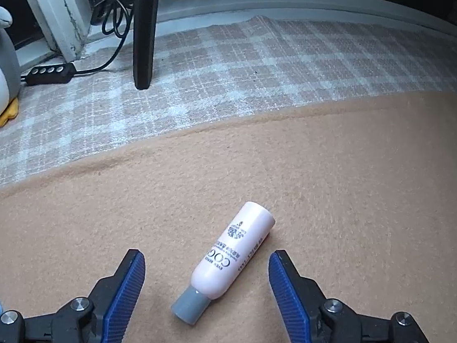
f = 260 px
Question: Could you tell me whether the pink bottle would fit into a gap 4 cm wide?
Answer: yes

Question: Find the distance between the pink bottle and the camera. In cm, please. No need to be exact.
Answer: 12

